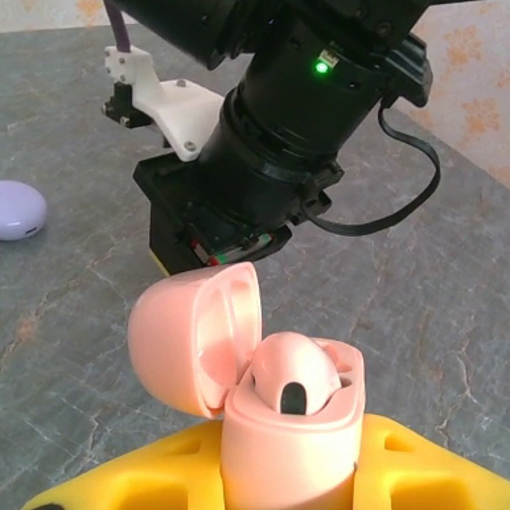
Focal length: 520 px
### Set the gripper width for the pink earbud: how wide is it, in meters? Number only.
0.012

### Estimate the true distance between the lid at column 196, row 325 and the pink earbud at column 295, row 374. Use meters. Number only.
0.015

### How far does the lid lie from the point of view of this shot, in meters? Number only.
0.071

